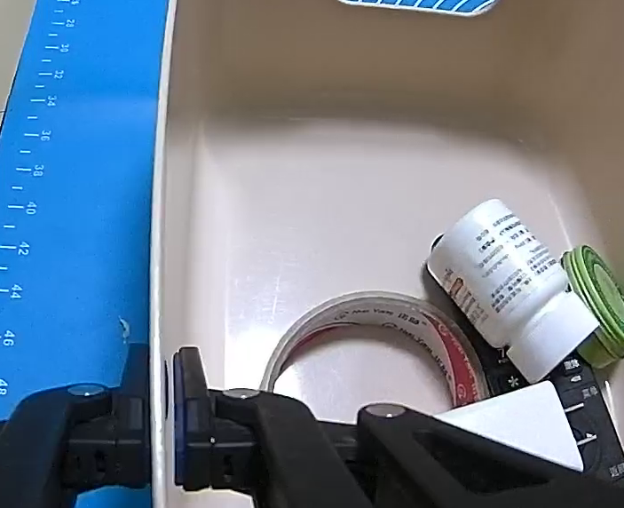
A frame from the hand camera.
[request] Would you say the point at [245, 123] sits under 0.7m away from the camera? (Y/N)
[reply] Y
[request] How far back from the lens is the point at [139, 122]? Use a full sentence.
[reply] The point at [139, 122] has a depth from the camera of 0.292m.
[request] Find the distance between the point at [72, 60] and the camera. Use a full sentence.
[reply] The photo places the point at [72, 60] at a depth of 0.304m.
[request] Guess how far the point at [112, 65] is from the lens. Use a full sentence.
[reply] The point at [112, 65] sits 0.306m from the camera.
[request] Work out how far the point at [604, 200] is from the camera's viewpoint. Use a full sentence.
[reply] The depth at the point at [604, 200] is 0.284m.
